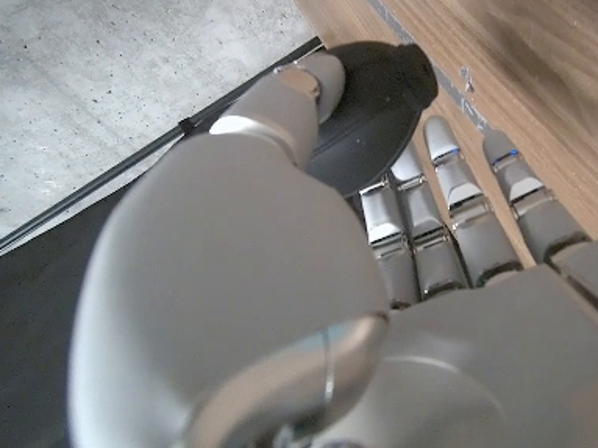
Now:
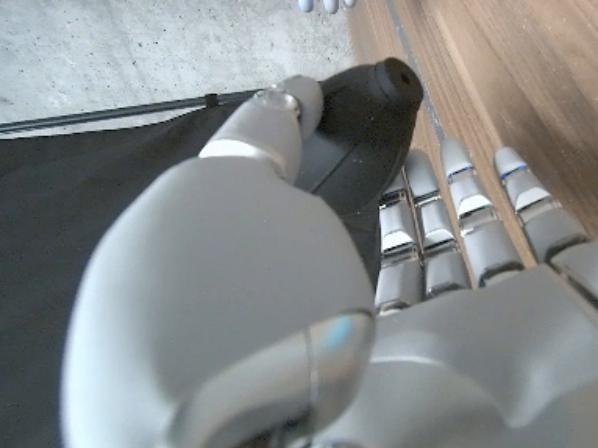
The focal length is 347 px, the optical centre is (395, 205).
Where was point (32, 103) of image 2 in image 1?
[26, 202]
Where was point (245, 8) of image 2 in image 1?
[178, 15]
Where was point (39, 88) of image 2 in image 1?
[26, 185]
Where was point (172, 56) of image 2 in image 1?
[131, 99]
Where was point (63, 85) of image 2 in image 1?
[45, 172]
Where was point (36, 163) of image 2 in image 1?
[58, 255]
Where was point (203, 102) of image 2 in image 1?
[180, 130]
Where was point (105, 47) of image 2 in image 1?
[65, 118]
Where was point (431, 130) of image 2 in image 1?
hidden
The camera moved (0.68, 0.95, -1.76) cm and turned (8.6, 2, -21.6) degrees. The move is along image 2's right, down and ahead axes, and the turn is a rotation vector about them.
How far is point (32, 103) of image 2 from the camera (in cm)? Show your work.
In image 1: (26, 202)
Lens distortion: small, but non-square pixels can throw off triangulation
Depth by eye ≈ 81.9 cm
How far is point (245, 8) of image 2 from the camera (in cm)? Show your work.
In image 1: (178, 15)
Lens distortion: small, but non-square pixels can throw off triangulation
Depth by eye ≈ 75.8 cm
